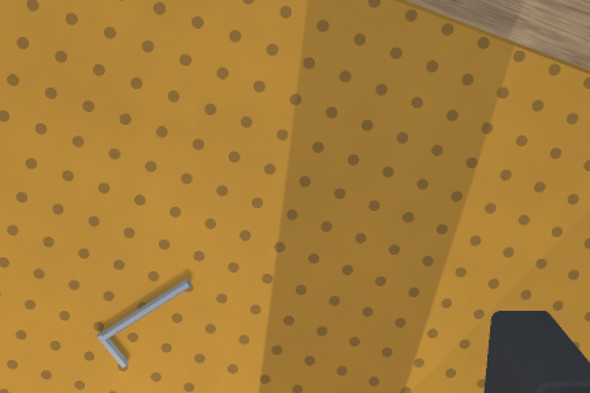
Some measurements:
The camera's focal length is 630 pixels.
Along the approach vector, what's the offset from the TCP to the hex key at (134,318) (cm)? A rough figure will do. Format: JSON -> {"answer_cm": 22}
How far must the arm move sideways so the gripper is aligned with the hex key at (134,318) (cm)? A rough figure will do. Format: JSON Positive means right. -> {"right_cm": -7}
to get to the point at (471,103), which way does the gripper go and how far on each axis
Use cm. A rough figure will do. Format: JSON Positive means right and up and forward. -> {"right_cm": 12, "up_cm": 1, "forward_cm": 23}
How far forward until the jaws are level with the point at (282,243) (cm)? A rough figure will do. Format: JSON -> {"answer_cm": 23}
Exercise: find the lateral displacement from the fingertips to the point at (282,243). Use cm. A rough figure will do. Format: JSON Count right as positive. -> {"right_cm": 2}
